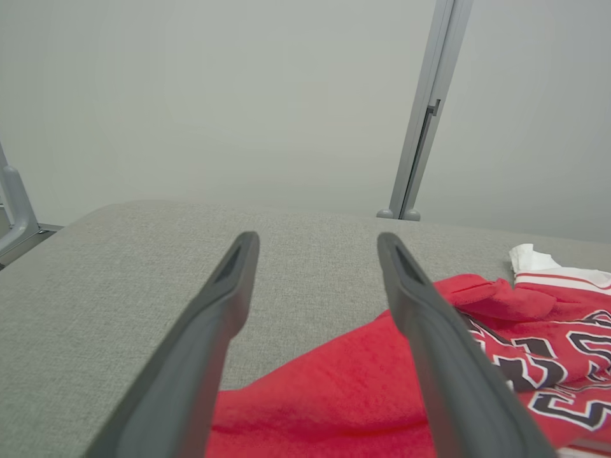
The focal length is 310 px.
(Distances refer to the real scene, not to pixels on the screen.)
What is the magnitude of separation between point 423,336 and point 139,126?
0.856m

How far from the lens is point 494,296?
24.4cm

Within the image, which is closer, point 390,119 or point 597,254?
point 597,254

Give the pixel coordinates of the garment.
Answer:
[497,358]

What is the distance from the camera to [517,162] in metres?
0.692

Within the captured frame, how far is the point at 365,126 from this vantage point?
687 mm

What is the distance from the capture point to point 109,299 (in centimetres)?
29.1

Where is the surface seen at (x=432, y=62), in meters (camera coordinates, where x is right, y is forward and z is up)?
(0.259, 0.606, 0.343)

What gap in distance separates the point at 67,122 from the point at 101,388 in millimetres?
811

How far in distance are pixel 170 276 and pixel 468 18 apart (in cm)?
68.8

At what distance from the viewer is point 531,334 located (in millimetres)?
237

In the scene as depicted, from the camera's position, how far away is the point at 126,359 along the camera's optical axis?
23.9 cm

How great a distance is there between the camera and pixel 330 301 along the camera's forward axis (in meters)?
0.296

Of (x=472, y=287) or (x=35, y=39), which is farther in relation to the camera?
(x=35, y=39)

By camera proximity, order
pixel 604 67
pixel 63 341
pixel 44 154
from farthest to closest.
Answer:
pixel 44 154
pixel 604 67
pixel 63 341

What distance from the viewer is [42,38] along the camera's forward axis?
0.678m

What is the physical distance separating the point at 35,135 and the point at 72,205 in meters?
0.205

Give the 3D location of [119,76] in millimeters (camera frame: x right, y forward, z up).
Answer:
(-415, 703, 342)
